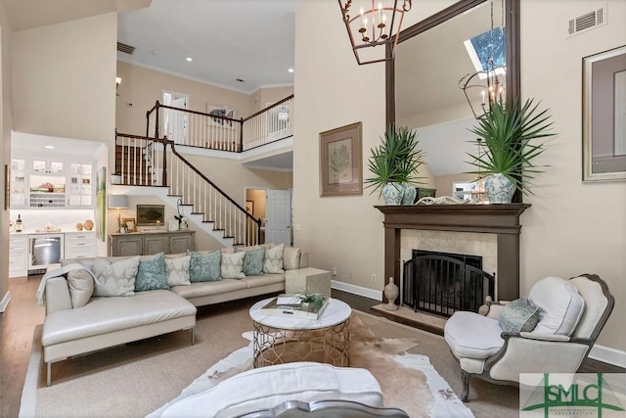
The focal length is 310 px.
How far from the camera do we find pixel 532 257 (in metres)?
3.20

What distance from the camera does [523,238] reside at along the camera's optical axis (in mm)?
3262

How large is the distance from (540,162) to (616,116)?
2.13 feet

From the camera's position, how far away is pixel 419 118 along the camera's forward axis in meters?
4.31

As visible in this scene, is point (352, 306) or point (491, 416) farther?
point (352, 306)

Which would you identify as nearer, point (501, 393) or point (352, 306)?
point (501, 393)

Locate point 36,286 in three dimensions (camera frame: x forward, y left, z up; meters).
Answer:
(5.54, 4.92, -1.38)

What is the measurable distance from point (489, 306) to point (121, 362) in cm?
341

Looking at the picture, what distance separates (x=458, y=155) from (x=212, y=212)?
615 centimetres

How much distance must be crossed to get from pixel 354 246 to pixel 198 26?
619cm

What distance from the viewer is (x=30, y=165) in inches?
269

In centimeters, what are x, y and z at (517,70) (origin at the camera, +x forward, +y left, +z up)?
(329, -217, 146)

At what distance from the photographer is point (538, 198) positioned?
3.17 meters

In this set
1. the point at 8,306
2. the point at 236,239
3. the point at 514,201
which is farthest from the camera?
the point at 236,239

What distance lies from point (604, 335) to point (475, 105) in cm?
263

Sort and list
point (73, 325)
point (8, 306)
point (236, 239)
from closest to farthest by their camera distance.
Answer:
1. point (73, 325)
2. point (8, 306)
3. point (236, 239)

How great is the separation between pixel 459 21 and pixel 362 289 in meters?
3.95

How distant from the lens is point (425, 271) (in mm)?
4113

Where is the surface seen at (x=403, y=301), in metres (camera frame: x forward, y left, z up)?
(4.30, -1.25, -1.27)

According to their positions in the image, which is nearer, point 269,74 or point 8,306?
point 8,306

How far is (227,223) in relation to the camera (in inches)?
326

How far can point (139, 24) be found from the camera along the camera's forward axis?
7.12m

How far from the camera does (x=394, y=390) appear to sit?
2.30m
